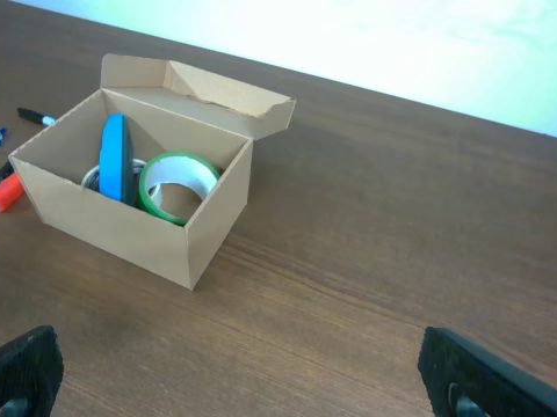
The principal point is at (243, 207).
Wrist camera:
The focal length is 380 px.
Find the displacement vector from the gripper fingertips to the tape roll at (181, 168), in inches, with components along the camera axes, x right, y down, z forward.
[-2.7, -3.1, 12.8]
